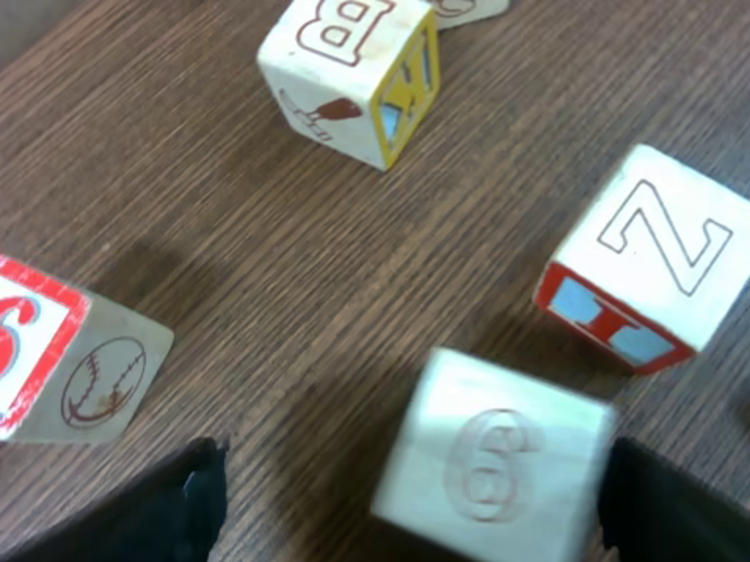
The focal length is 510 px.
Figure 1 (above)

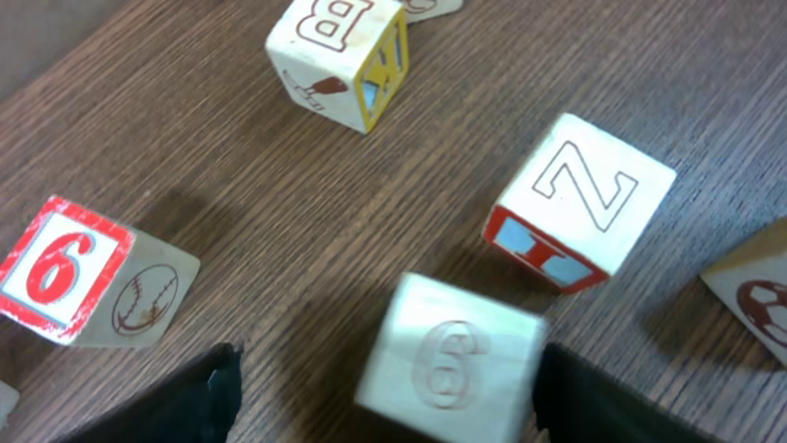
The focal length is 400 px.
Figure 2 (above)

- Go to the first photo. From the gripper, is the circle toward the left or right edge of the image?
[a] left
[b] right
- a
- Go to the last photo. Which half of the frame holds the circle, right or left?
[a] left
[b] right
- a
